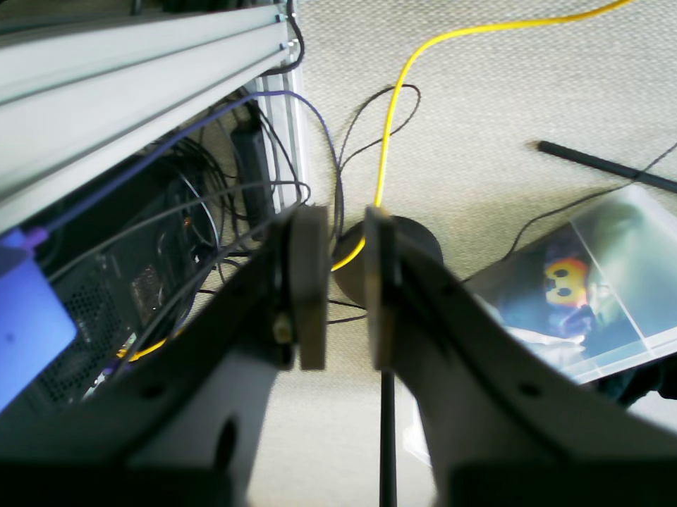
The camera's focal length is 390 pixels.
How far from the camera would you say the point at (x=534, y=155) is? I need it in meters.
The point at (x=534, y=155) sits about 0.614 metres away.

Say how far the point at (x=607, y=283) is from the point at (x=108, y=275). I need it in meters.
I'd say 0.673 metres.

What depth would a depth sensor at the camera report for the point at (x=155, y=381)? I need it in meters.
0.061 metres.

